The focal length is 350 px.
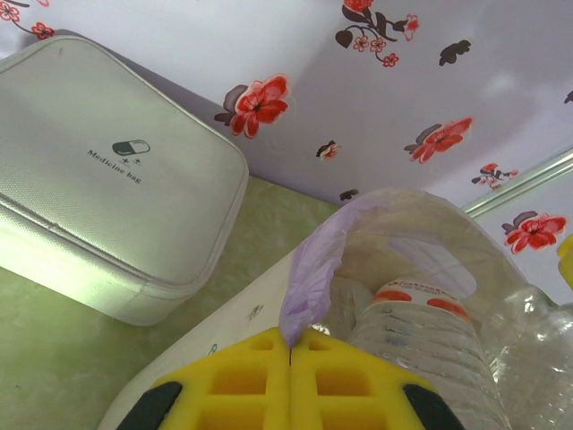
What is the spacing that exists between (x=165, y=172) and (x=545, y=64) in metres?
0.56

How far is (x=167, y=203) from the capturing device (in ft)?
1.14

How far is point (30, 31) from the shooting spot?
1.218 ft

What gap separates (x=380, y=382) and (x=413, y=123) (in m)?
0.58

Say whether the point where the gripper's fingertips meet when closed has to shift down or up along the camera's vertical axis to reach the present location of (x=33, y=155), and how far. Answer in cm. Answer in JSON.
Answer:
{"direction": "up", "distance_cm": 7.9}

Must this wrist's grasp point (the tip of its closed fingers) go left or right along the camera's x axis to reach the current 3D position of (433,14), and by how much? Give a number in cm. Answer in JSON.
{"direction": "right", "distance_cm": 17.9}

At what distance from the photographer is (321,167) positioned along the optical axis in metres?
0.63

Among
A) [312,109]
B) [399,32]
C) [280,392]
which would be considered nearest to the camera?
[280,392]

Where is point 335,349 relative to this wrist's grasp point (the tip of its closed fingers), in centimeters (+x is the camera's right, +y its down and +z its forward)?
(1.0, 0.0, -1.9)

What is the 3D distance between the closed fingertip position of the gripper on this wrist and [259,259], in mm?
419

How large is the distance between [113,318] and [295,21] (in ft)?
1.25

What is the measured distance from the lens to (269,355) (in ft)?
0.24

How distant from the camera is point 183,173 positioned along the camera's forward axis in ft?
1.25

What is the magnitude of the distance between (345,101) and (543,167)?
50.9cm

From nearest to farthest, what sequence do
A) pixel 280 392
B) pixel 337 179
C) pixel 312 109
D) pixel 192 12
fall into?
pixel 280 392 < pixel 192 12 < pixel 312 109 < pixel 337 179

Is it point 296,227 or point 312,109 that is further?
point 296,227

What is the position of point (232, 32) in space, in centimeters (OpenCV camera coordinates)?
(-6.3, -21.1, 40.7)

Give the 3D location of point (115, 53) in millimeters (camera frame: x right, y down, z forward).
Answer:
(-198, -187, 405)

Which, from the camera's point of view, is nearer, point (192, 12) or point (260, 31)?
point (192, 12)

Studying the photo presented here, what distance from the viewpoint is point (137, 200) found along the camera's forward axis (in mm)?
329

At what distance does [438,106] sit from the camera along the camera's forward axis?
1.812ft

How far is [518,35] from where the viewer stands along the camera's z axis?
468 mm

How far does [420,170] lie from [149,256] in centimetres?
55.1

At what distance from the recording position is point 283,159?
0.60 metres

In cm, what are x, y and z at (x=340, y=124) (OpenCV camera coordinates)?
(8.5, -14.2, 55.3)

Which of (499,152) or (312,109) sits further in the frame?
(499,152)

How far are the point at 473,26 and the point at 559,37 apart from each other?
0.14m
